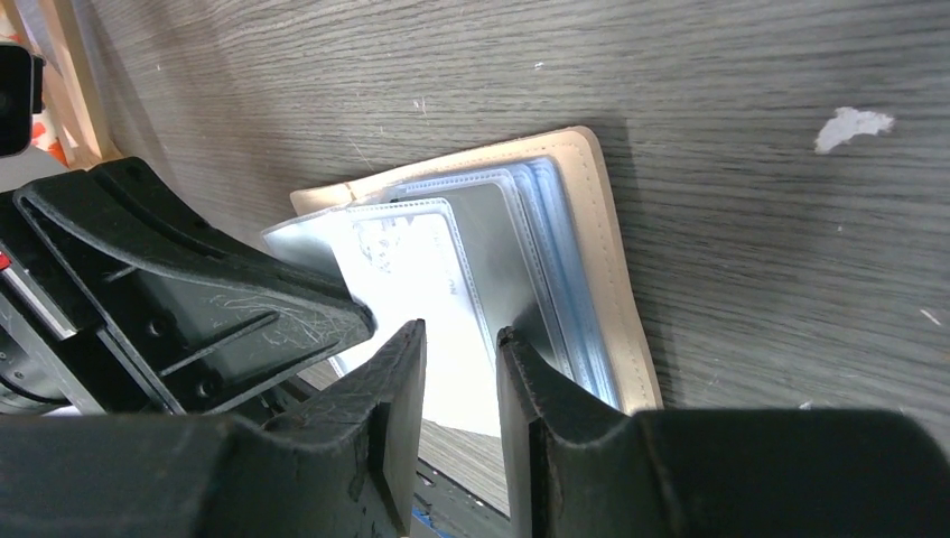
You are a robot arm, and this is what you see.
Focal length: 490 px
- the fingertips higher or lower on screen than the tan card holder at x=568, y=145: lower
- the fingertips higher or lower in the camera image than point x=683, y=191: lower
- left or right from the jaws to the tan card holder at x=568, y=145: right
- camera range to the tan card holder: 11.2 centimetres
